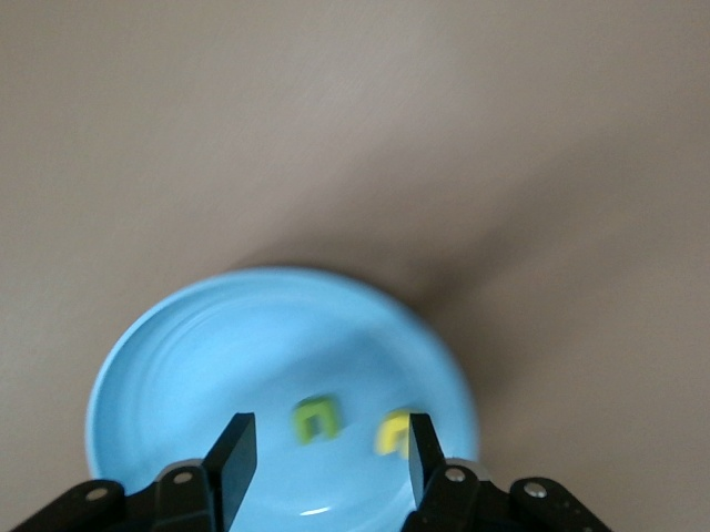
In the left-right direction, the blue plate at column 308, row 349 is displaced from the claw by 16mm left.
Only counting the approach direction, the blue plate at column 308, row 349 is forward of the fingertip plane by 65mm.
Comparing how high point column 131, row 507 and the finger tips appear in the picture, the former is lower.
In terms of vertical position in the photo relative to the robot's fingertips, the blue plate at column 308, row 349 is further up.
